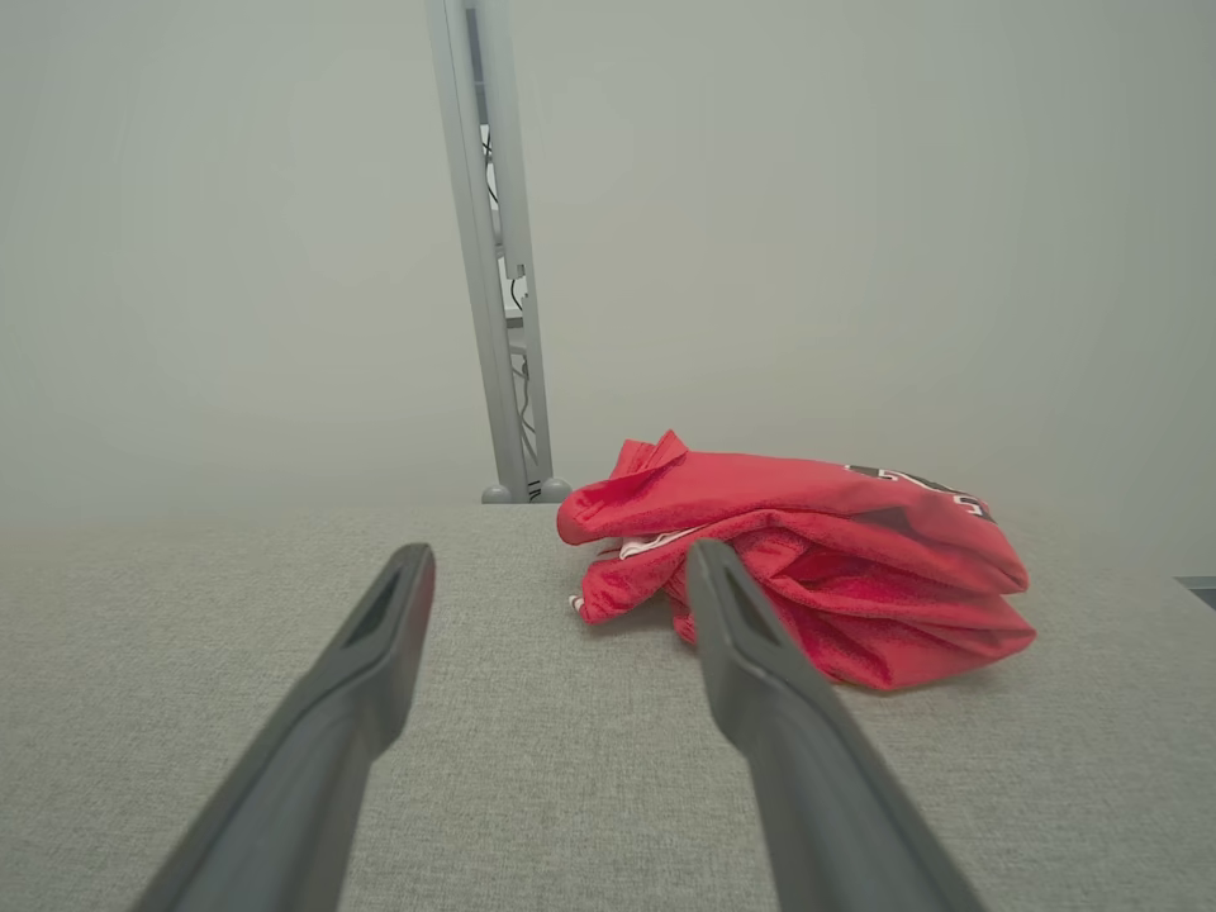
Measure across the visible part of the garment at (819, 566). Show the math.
Actual size: about 20.3 cm
Opposite edges: (558, 514), (1008, 604)
Size in the image = sqrt((1008 - 558)^2 + (604 - 514)^2) = 459 px
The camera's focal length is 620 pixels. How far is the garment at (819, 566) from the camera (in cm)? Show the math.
Distance = focal length * actual size / size in the image = 620 * 20.3 / 459 = 27.4 cm
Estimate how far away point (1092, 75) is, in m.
0.549
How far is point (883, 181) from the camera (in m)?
0.610
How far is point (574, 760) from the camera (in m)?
0.245
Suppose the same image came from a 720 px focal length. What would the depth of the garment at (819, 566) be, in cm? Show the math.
Distance = focal length * actual size / size in the image = 720 * 20.3 / 459 = 31.8 cm
